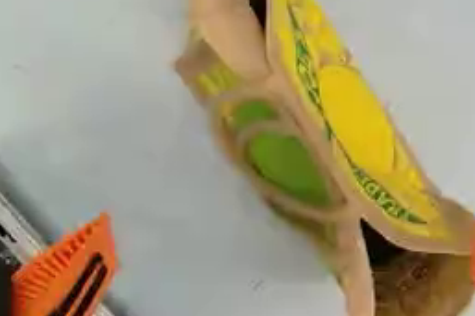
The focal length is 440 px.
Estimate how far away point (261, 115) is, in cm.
47.6
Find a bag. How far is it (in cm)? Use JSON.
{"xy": [300, 121], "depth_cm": 40.6}
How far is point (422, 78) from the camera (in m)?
0.711
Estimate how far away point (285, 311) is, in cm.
73.9
